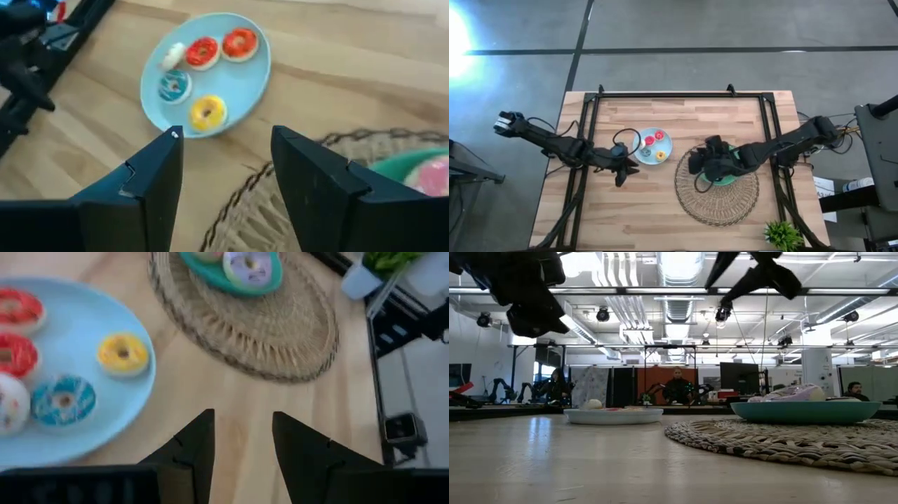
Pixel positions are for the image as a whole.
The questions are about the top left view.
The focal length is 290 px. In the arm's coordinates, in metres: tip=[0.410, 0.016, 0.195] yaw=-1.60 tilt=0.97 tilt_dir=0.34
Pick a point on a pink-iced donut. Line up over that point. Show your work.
Pink-iced donut: pixel (444, 177)
Spot straight below the gripper: (317, 206)
Gap right in the image ≈ 0.097 m
Gap up in the image ≈ 0.009 m
Image right, in the arm's axes = (cos(yaw), sin(yaw)) = (cos(-1.60), sin(-1.60)) = (-0.029, -1.000)
Image up, in the arm's axes = (-sin(yaw), cos(yaw)) = (1.000, -0.029)
Move = gap right × image right + gap up × image up = 0.097 × (-0.029, -1.000) + 0.009 × (1.000, -0.029) = (0.006, -0.097) m
New position = tip + move = (0.410, 0.016) + (0.006, -0.097) = (0.416, -0.081) m
Length of the move = √(0.006² + (-0.097)²) = 0.097 m
Lined up to begin with (within 0.02 m)? 0.097 ≥ 0.02, so no
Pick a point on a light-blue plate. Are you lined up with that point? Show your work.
Light-blue plate: pixel (243, 81)
Spot straight below the gripper: (317, 206)
Gap right in the image ≈ -0.059 m
Gap up in the image ≈ 0.149 m
Image right, in the arm's axes = (cos(yaw), sin(yaw)) = (cos(-1.60), sin(-1.60)) = (-0.029, -1.000)
Image up, in the arm's axes = (-sin(yaw), cos(yaw)) = (1.000, -0.029)
Move = gap right × image right + gap up × image up = -0.059 × (-0.029, -1.000) + 0.149 × (1.000, -0.029) = (0.151, 0.055) m
New position = tip + move = (0.410, 0.016) + (0.151, 0.055) = (0.561, 0.071) m
Length of the move = √(0.151² + 0.055²) = 0.161 m
Lined up (within 0.02 m)? 0.161 ≥ 0.02, so no
